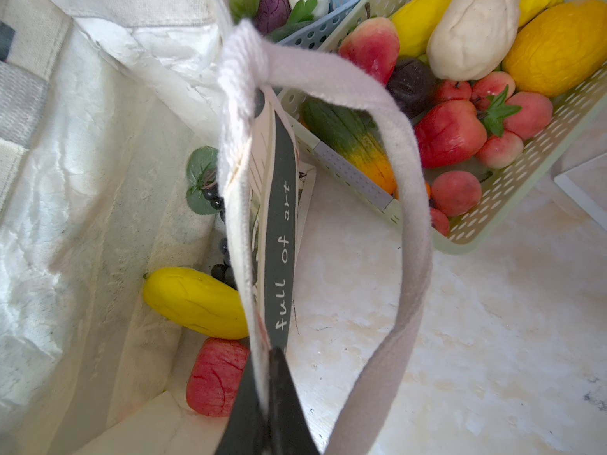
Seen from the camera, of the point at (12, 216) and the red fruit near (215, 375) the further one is the red fruit near (215, 375).
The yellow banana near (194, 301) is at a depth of 0.233 m.
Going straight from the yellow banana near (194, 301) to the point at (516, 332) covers 0.300 m.
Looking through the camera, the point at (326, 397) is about 0.286 m away.
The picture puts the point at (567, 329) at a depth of 0.276 m.
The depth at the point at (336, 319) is 0.297 m.
